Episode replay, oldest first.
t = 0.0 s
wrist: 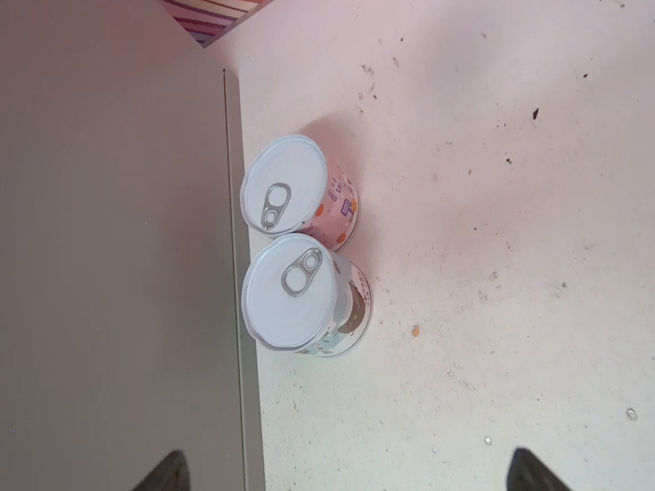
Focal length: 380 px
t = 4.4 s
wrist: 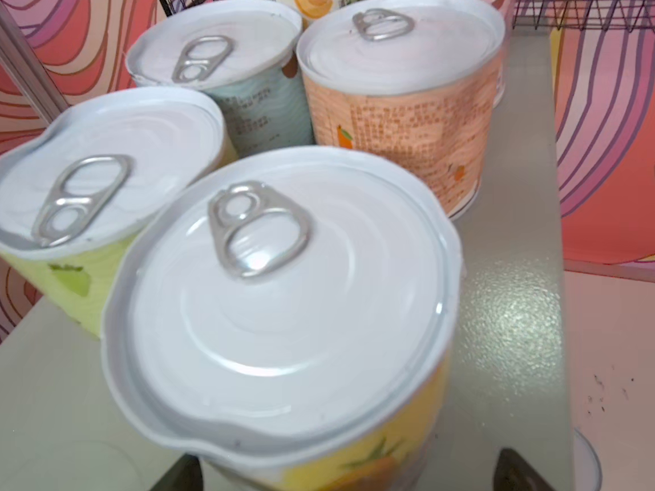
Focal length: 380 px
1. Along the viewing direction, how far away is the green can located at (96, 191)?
114 mm
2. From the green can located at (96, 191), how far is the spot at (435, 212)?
95 mm
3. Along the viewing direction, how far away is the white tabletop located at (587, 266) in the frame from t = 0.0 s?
231 mm
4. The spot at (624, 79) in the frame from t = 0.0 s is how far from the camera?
249 mm
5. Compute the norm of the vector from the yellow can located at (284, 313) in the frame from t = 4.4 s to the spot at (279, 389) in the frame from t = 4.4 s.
15 mm
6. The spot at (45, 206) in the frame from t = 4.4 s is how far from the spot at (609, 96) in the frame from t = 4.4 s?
519 mm
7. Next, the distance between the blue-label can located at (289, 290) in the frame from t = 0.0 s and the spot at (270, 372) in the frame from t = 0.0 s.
96 mm
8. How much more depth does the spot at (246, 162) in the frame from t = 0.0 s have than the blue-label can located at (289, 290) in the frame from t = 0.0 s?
143 mm
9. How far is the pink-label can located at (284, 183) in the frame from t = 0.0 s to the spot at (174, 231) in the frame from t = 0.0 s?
91 mm
